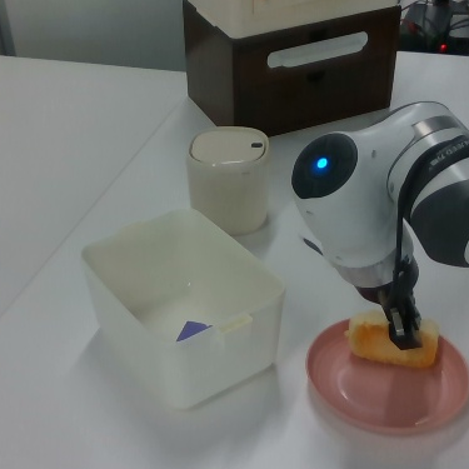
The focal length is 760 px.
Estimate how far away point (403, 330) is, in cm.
88.1
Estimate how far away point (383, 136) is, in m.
0.717
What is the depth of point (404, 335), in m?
0.880
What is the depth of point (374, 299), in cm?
86.2
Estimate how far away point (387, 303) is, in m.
0.863
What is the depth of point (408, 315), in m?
0.935
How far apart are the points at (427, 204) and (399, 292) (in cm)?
18.7
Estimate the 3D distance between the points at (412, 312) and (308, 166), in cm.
29.6
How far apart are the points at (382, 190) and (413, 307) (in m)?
0.234
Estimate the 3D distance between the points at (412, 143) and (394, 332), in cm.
26.1
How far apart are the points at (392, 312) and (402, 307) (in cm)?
1.4
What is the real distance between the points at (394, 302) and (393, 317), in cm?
2.9
